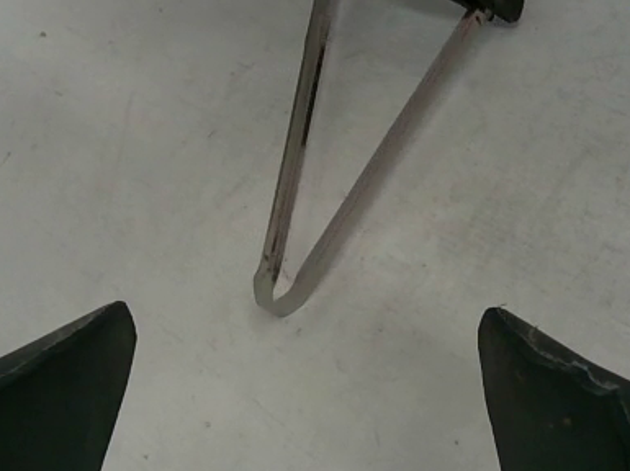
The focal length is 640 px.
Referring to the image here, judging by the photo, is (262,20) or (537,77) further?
(262,20)

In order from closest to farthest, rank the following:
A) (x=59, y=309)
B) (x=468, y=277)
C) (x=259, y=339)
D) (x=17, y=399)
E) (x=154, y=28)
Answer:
(x=17, y=399) → (x=468, y=277) → (x=259, y=339) → (x=59, y=309) → (x=154, y=28)

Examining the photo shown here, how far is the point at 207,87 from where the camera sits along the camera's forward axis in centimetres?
42.0

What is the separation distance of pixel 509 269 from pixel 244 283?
0.461 ft

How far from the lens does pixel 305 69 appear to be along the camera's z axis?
1.305ft

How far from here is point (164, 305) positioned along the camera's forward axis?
365mm

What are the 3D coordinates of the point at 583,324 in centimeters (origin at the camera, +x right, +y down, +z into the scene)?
(12.0, 4.0, 28.3)

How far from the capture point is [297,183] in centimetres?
36.6

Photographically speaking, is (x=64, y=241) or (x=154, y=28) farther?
(x=154, y=28)

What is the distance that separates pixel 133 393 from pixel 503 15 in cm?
28.5

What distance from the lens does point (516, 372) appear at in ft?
0.397

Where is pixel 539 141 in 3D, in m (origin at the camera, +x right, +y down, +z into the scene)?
(0.114, -0.048, 0.325)

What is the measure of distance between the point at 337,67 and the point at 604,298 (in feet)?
0.669

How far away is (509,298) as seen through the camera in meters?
0.299

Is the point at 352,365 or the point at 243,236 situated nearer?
the point at 352,365

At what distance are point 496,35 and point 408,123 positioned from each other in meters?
0.071

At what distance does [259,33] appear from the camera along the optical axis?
1.389 ft

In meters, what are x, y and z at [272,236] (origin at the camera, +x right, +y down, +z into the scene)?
(-0.023, 0.001, 0.358)

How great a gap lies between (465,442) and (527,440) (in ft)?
0.581

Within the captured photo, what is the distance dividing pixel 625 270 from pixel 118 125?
324mm

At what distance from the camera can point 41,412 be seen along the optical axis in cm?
10.5

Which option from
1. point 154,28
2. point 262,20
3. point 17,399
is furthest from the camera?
point 154,28

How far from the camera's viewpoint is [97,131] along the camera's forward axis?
439 millimetres
